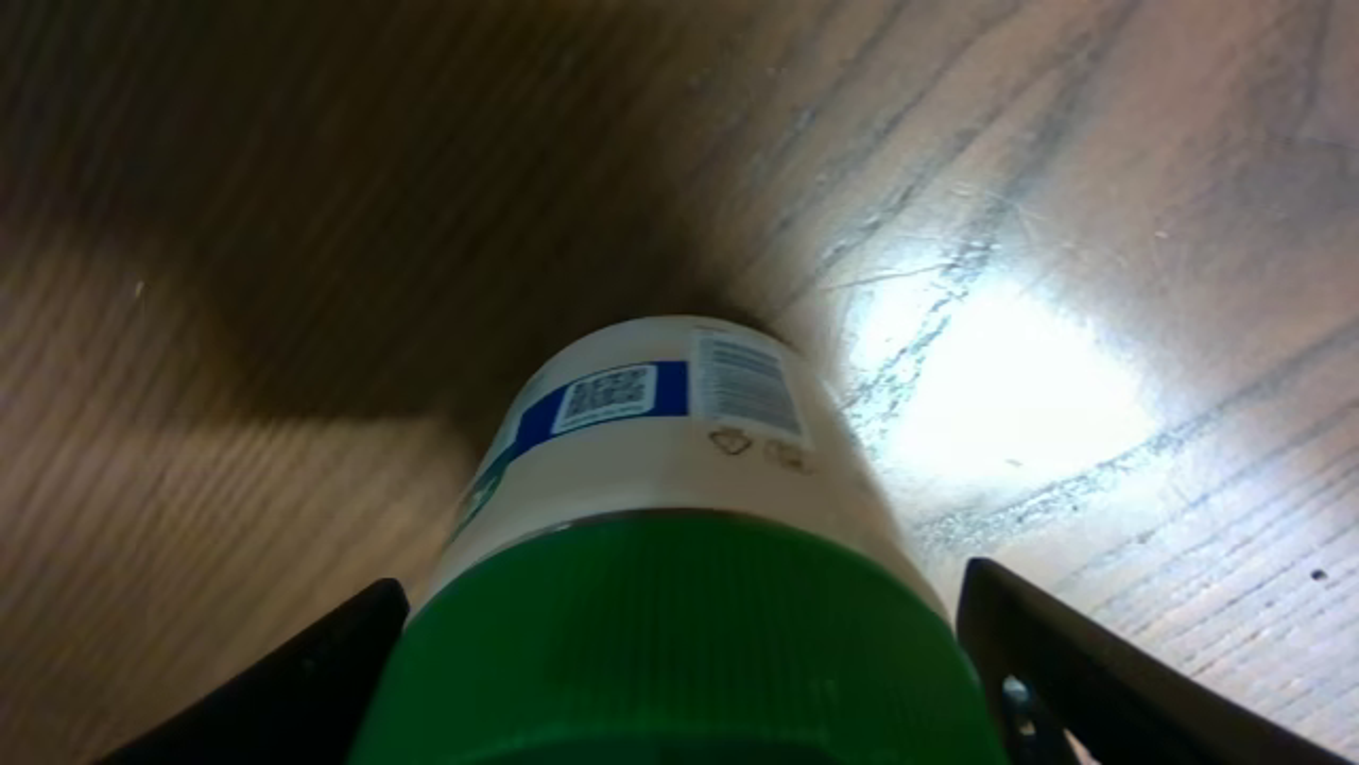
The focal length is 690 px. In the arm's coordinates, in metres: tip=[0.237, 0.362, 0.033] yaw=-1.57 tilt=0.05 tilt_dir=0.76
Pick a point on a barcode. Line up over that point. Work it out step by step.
Barcode: at (744, 394)
Going straight down, the gripper lands at: (681, 475)
Gap right in the picture ≈ 0.009 m
Gap up in the picture ≈ 0.031 m
Picture right, in the arm's axes = (cos(yaw), sin(yaw)) = (cos(-1.57), sin(-1.57)) = (0.001, -1.000)
Picture up, in the arm's axes = (-sin(yaw), cos(yaw)) = (1.000, 0.001)
Move = gap right × picture right + gap up × picture up = 0.009 × (0.001, -1.000) + 0.031 × (1.000, 0.001) = (0.031, -0.009) m
Goal = tip + move = (0.237, 0.362) + (0.031, -0.009) = (0.268, 0.353) m
Distance to move = √(0.031² + (-0.009)²) = 0.032 m
Lined up to begin with (within 0.02 m)? 0.032 ≥ 0.02, so no
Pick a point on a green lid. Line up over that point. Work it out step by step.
Green lid: at (663, 636)
Going straight down, the gripper lands at: (681, 475)
Gap right in the picture ≈ 0.000 m
Gap up in the picture ≈ 0.026 m (as if seen from straight overhead; perspective puts the point's pixel below the landing spot)
Picture right, in the arm's axes = (cos(yaw), sin(yaw)) = (cos(-1.57), sin(-1.57)) = (0.001, -1.000)
Picture up, in the arm's axes = (-sin(yaw), cos(yaw)) = (1.000, 0.001)
Move = gap right × picture right + gap up × picture up = 0.000 × (0.001, -1.000) + 0.026 × (1.000, 0.001) = (0.026, 0.000) m
Goal = tip + move = (0.237, 0.362) + (0.026, 0.000) = (0.263, 0.362) m
Distance to move = √(0.026² + 0.000²) = 0.026 m
Lined up to begin with (within 0.02 m)? 0.026 ≥ 0.02, so no
